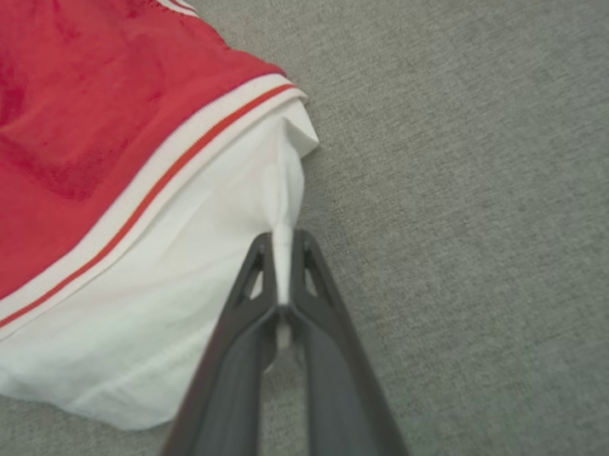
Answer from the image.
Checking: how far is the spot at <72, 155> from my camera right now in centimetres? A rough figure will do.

15 cm.

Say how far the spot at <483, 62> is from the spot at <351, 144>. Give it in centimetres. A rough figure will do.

6 cm.

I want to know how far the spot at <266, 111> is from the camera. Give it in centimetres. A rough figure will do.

15 cm.

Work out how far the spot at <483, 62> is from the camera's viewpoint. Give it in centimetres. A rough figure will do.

15 cm.

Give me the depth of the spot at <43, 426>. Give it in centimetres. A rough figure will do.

14 cm.

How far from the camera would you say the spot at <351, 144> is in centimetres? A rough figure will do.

15 cm.

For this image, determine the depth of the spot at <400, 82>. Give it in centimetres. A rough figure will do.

16 cm.

